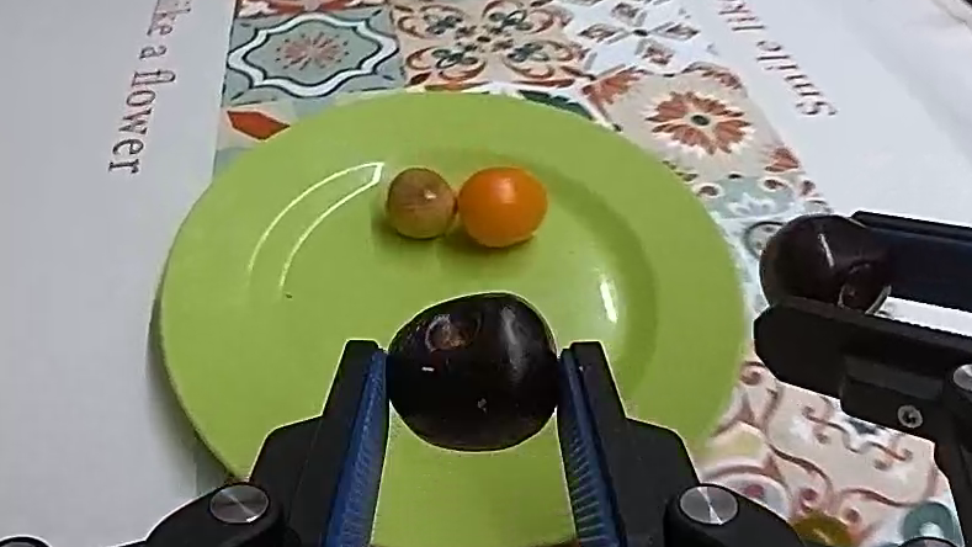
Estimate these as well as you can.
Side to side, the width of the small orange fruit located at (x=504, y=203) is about 3.5 cm.
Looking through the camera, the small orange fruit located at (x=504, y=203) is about 29.1 cm away.
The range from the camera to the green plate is 28.7 cm.
